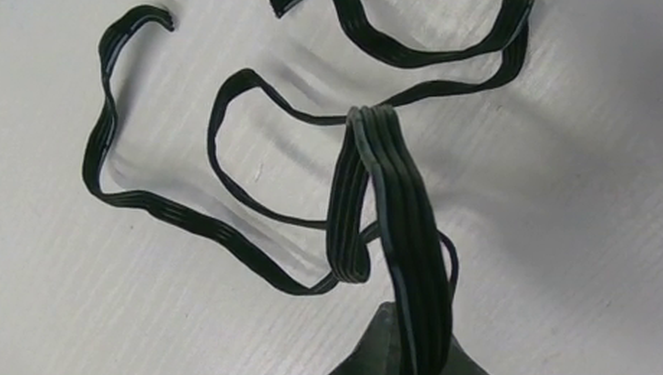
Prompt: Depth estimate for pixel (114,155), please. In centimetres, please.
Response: 23.5 cm.

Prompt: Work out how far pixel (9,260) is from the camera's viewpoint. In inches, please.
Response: 10.4 in or so.

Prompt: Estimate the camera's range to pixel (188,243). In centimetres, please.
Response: Its depth is about 23.2 cm.

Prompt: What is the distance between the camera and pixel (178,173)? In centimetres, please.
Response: Its depth is about 22.7 cm.

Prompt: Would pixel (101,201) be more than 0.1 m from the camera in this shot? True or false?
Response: True.

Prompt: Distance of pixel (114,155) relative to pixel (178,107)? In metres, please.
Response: Roughly 0.033 m.

